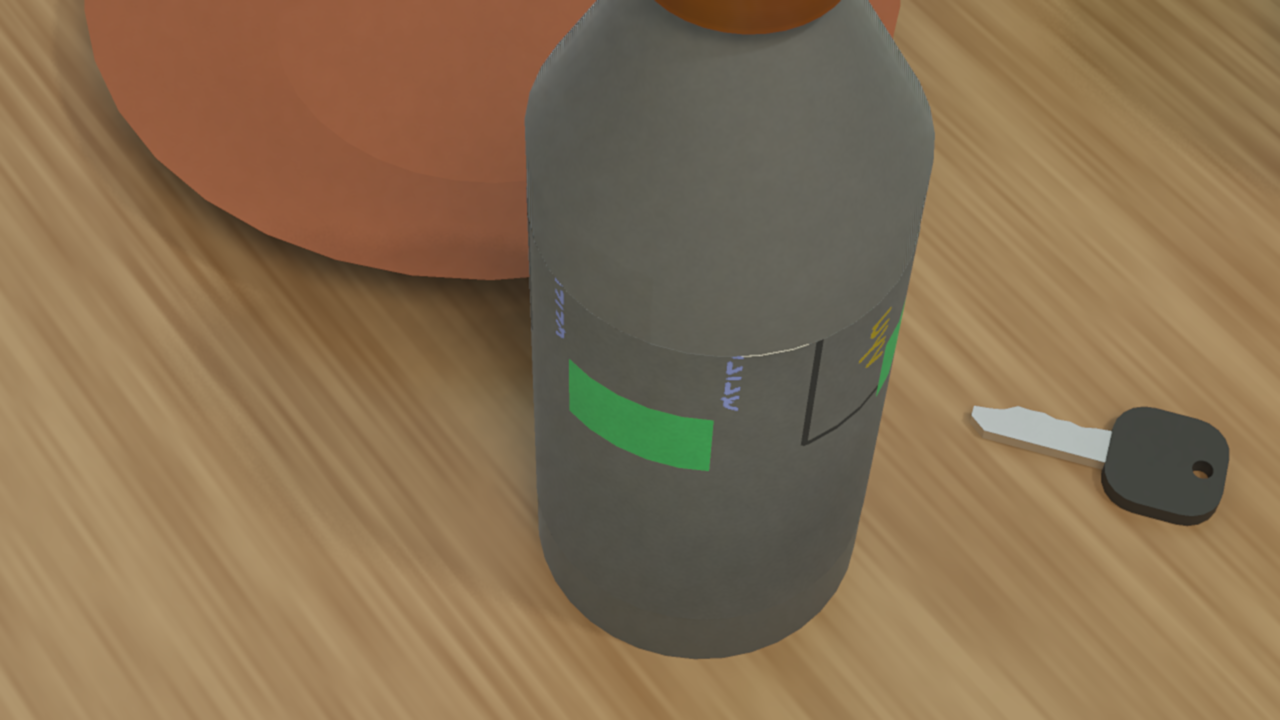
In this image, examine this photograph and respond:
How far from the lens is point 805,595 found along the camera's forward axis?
37.1cm

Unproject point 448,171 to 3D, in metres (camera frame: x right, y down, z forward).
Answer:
(-0.039, -0.038, 0.435)

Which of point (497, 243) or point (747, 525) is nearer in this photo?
point (747, 525)

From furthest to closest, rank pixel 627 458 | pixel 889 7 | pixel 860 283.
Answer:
pixel 889 7 → pixel 627 458 → pixel 860 283

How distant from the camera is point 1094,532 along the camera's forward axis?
0.394 meters

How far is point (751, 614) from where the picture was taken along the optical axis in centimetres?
36.6

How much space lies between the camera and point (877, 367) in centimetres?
32.5

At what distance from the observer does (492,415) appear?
0.406 meters

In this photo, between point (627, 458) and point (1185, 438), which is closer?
point (627, 458)

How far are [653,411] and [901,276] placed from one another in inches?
1.63

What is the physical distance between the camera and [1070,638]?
381 mm

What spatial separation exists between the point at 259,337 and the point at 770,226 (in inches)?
6.29

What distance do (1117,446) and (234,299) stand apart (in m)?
0.172

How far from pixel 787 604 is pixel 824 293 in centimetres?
9.1

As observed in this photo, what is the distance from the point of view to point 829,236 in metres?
0.288

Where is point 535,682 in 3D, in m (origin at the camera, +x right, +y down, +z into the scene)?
(-0.018, 0.056, 0.374)

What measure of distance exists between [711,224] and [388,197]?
0.498 feet

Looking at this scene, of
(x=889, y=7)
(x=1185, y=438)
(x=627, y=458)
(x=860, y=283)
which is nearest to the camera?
(x=860, y=283)

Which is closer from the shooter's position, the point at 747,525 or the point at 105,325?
the point at 747,525

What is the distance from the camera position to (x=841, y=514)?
0.356 m

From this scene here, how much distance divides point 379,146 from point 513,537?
95 mm

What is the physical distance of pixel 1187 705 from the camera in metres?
0.374

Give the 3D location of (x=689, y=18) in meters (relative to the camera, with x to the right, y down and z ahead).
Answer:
(0.006, -0.043, 0.269)
